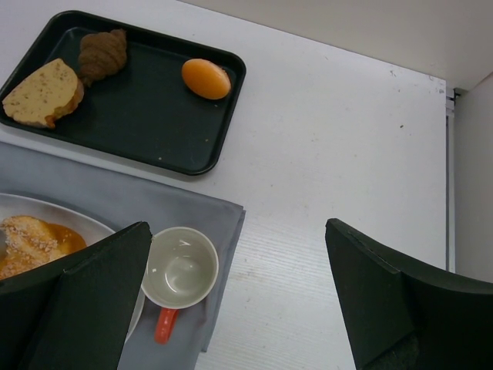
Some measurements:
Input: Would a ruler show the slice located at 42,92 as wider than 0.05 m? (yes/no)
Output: yes
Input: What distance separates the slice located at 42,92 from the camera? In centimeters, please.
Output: ~44.3 cm
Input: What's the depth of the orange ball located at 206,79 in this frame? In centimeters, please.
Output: ~47.1 cm
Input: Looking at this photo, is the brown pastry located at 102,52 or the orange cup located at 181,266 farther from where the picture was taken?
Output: the brown pastry
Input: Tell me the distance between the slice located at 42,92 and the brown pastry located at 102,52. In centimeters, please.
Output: ~10.7 cm
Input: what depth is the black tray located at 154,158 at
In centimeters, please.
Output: ~45.6 cm
